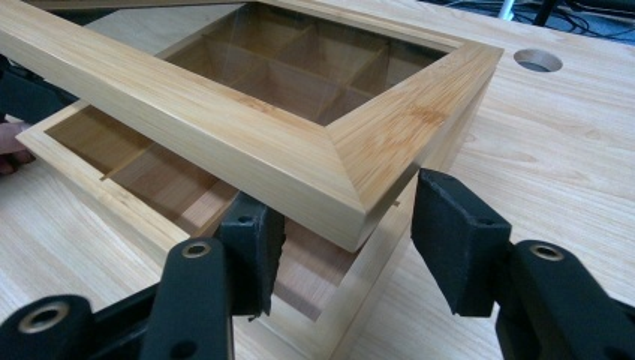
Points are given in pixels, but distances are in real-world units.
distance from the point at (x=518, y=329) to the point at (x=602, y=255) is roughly 8 inches
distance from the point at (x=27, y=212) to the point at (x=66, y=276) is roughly 3 inches
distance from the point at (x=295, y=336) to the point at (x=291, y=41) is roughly 9 inches
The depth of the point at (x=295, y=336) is 5 inches.
